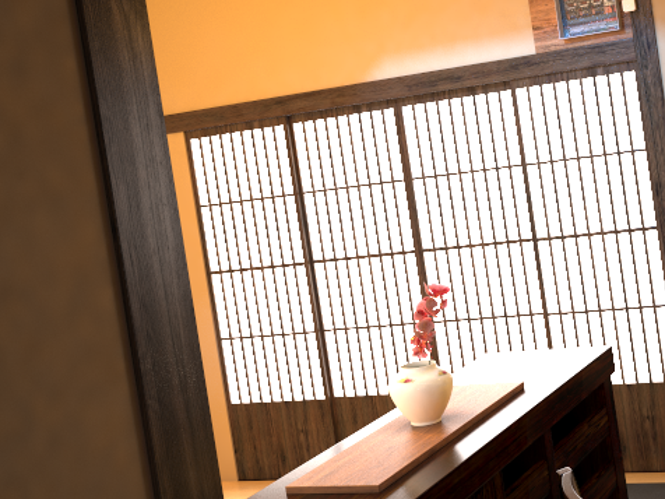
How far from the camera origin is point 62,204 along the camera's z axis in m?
2.19

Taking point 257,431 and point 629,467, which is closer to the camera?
point 629,467

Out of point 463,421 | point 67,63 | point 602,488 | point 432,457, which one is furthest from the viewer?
point 602,488

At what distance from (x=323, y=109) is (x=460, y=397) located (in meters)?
3.09

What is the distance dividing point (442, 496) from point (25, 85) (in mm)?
1505

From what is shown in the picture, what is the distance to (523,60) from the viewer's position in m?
5.99

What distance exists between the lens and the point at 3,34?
210 centimetres

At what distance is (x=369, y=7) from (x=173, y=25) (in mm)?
1230

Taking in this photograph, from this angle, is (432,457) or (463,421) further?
(463,421)

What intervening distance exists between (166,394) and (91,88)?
0.58 metres

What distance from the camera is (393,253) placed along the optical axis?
6.58m

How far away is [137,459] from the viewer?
2.31 meters

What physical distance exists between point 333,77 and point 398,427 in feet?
10.7

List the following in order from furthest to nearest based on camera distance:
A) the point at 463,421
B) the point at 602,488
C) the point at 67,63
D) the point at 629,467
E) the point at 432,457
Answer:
1. the point at 629,467
2. the point at 602,488
3. the point at 463,421
4. the point at 432,457
5. the point at 67,63

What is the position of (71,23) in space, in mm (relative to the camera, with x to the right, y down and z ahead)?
(-459, -403, 2246)

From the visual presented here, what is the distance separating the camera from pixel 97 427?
222 centimetres

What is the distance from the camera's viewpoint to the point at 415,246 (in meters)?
6.51

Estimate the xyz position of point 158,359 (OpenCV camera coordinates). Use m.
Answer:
(-0.32, 0.20, 2.36)

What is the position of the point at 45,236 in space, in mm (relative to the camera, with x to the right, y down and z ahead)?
(-477, -23, 2153)

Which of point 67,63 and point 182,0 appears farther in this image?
point 182,0

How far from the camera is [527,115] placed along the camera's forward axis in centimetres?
804

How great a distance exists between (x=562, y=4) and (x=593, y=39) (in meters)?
0.23

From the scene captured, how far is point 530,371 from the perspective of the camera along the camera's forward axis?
4.14m
